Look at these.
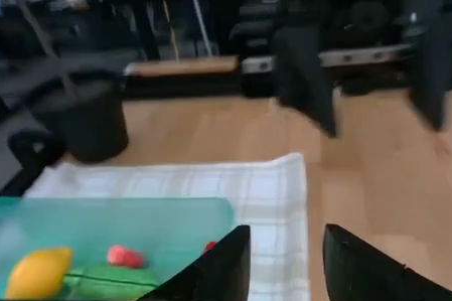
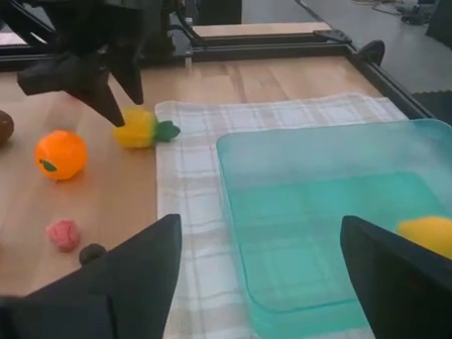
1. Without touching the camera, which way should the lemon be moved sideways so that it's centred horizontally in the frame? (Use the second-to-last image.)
right
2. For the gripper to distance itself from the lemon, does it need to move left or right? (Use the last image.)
left
